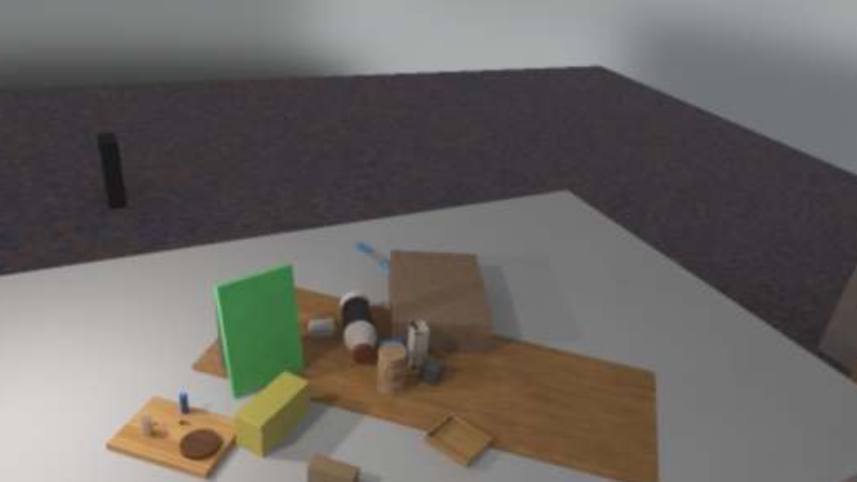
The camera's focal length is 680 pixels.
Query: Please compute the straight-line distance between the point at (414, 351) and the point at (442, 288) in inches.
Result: 6.0 inches
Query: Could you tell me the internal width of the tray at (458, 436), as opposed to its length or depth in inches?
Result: 2.1 inches
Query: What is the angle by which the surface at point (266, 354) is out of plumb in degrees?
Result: 11°
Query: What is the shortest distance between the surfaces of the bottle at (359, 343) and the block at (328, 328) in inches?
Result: 0.5 inches
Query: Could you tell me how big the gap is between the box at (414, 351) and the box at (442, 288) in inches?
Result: 0.6 inches
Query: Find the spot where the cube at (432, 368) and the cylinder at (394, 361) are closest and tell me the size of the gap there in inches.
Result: 0.9 inches
